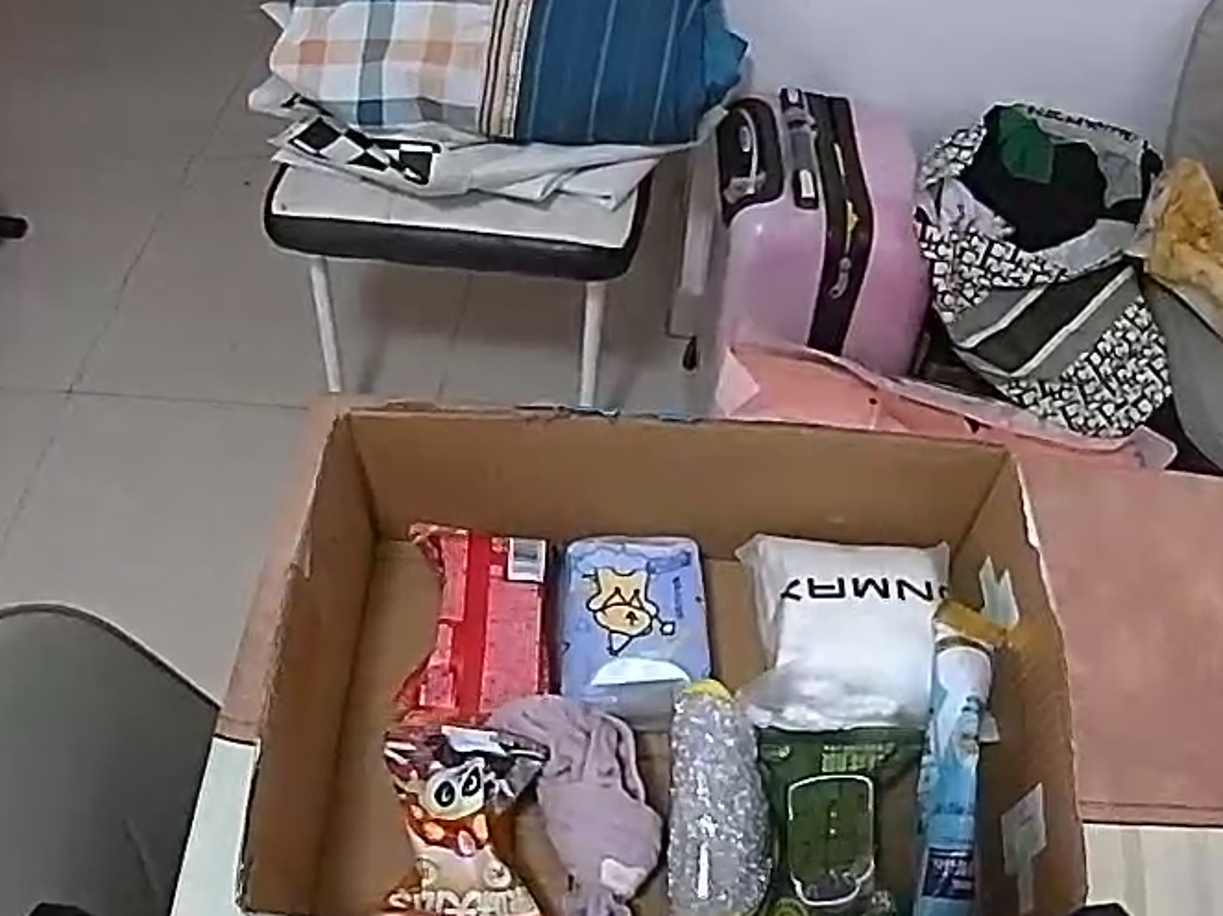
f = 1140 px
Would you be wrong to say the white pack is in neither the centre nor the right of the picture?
yes
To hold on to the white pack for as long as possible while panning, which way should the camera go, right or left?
right
